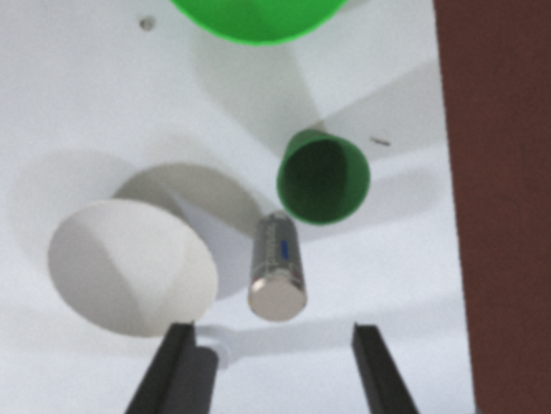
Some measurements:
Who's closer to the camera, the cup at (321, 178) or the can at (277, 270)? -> The can
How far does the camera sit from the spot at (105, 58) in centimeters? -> Approximately 31.4 centimetres
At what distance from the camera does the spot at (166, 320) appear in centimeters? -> Approximately 40.0 centimetres
